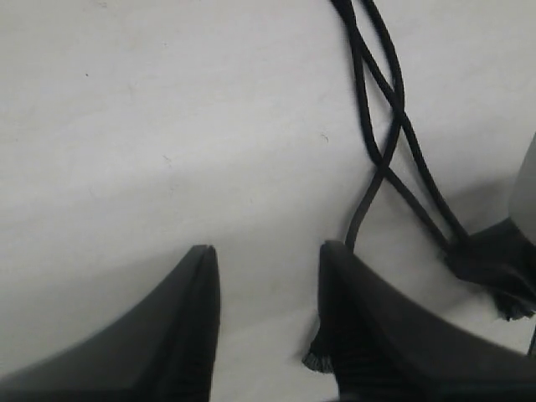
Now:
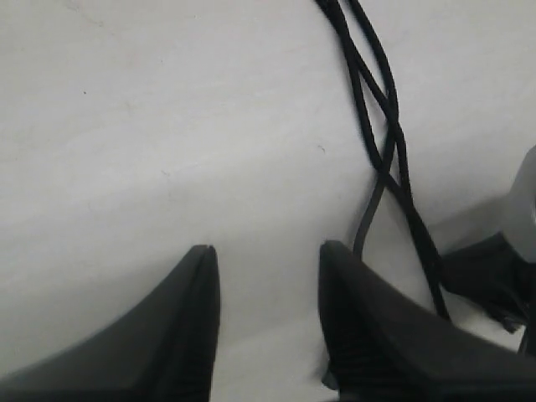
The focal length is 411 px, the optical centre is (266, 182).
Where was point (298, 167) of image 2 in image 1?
[300, 157]
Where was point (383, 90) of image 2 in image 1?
[388, 81]
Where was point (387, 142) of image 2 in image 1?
[389, 134]
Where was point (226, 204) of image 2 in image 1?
[227, 192]
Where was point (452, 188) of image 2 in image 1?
[452, 182]
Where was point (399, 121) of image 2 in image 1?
[405, 110]
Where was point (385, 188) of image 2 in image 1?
[384, 179]
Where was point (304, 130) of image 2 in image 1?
[306, 119]
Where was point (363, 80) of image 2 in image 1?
[367, 71]
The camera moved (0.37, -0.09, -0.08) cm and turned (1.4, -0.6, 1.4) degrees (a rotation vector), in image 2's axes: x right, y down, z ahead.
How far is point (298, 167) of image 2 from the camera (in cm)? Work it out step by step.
In image 1: (300, 157)
Lens distortion: small
With the camera's turn undone = (300, 157) rotated by (-1.4, 0.6, -1.4) degrees = (304, 166)
Parallax in x = 304 - 298 = 6 px, too small to triangulate
Estimated depth ≈ 29.8 cm
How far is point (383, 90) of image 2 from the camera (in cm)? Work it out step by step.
In image 1: (388, 81)
Lens distortion: small
With the camera's turn undone = (388, 81) rotated by (-1.4, 0.6, -1.4) degrees = (390, 88)
Parallax in x = 390 - 383 = 7 px, too small to triangulate
Estimated depth ≈ 31.3 cm
